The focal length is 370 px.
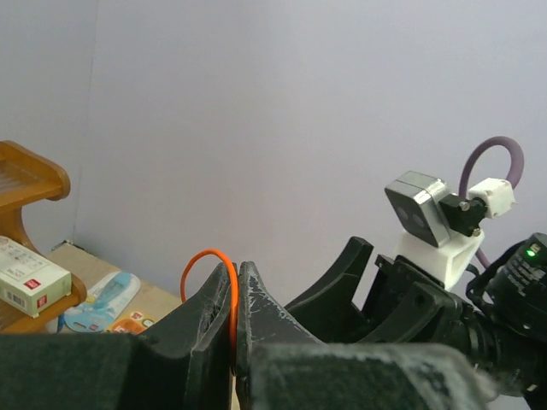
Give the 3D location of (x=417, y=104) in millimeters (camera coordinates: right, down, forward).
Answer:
(209, -146, 544)

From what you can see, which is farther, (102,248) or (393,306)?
(102,248)

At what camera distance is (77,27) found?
1.875 ft

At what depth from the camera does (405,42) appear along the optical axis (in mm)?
523

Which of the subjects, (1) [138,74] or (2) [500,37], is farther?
(1) [138,74]

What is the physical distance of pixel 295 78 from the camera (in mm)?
571

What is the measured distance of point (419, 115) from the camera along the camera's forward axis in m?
0.548

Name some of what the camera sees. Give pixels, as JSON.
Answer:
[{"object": "thin orange cable", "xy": [208, 252]}]

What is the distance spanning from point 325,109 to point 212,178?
0.757ft

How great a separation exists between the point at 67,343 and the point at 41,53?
63.4cm

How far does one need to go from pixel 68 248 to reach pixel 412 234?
70.4 cm

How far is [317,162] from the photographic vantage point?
0.605m

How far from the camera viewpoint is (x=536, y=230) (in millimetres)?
560

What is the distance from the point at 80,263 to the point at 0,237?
11.22 inches

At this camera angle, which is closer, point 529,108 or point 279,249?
point 529,108

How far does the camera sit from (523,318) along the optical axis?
0.790 ft

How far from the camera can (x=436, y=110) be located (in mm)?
541

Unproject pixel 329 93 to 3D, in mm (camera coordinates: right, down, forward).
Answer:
(85, -170, 567)
